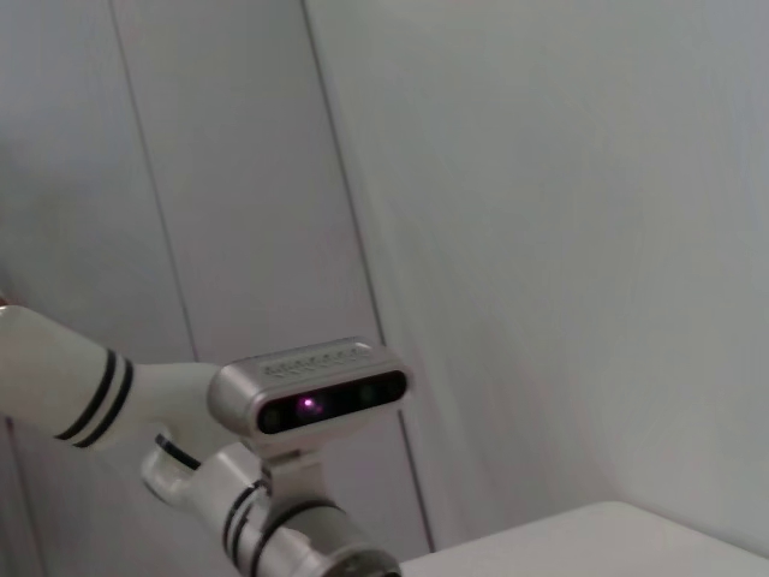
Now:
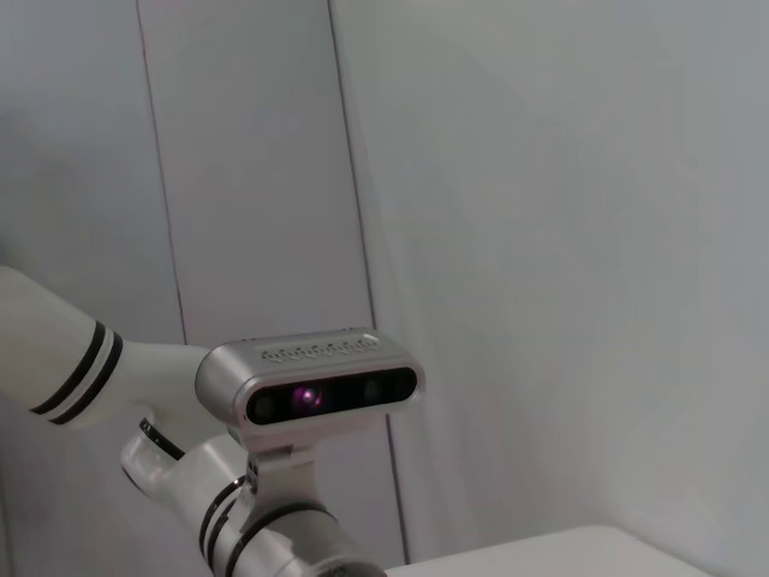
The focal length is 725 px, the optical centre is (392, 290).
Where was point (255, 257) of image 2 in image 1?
[256, 267]
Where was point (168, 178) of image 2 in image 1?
[165, 197]
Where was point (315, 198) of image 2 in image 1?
[309, 204]
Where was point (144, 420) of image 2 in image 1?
[159, 435]
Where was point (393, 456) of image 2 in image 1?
[407, 448]
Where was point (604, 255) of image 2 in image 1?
[590, 240]
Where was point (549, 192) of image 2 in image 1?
[533, 183]
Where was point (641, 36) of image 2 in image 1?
[605, 27]
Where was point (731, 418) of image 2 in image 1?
[720, 388]
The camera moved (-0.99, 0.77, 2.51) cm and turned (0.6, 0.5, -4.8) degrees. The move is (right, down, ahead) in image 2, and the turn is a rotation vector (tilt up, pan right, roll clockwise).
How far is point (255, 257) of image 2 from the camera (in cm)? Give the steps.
Same point in image 1: (256, 267)
Lens distortion: small
With the camera's turn undone = (256, 267) rotated by (-0.6, -0.5, 4.8) degrees = (252, 263)
Shift in y = 263 − 257 = 6 px, too small to triangulate
Estimated depth ≈ 113.8 cm
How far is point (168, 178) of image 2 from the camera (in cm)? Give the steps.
Same point in image 1: (165, 197)
Lens distortion: small
With the camera's turn undone = (165, 197) rotated by (-0.6, -0.5, 4.8) degrees = (167, 186)
Shift in y = 186 − 178 = 8 px, too small to triangulate
Estimated depth ≈ 110.3 cm
